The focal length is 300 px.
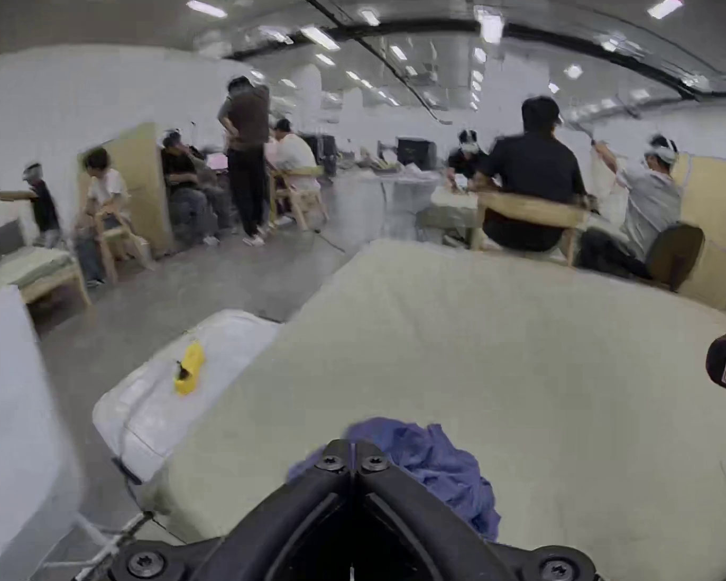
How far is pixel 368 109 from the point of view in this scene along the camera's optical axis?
7075 mm

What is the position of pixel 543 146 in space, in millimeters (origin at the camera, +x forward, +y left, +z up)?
(1130, -825, 672)

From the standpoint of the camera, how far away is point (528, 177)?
3.832 ft

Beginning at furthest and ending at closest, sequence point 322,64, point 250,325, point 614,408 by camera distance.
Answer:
point 322,64
point 250,325
point 614,408

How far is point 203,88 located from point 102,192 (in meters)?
3.722

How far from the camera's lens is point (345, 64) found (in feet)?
21.134

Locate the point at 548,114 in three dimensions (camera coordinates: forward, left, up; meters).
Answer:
(1.112, -0.881, 0.853)

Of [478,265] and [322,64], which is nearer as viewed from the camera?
[478,265]

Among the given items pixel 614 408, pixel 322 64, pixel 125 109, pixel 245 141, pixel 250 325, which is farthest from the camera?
pixel 322 64

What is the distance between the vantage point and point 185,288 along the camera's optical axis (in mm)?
1963

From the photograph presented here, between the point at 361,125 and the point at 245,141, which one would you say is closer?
the point at 245,141

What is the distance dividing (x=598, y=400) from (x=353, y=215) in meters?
3.697

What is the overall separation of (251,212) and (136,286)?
1247mm

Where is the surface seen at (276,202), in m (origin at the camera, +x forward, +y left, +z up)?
(3.262, 0.976, 1.012)

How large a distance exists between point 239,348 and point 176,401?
0.820 ft

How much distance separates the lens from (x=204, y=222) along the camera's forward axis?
118.56 inches

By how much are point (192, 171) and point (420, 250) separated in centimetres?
279.5

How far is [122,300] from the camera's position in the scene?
180.3 cm

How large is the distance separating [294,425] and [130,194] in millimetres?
3252

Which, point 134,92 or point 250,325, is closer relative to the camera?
point 250,325

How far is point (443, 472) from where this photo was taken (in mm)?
298

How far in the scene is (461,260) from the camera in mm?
1046

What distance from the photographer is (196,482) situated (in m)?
0.308
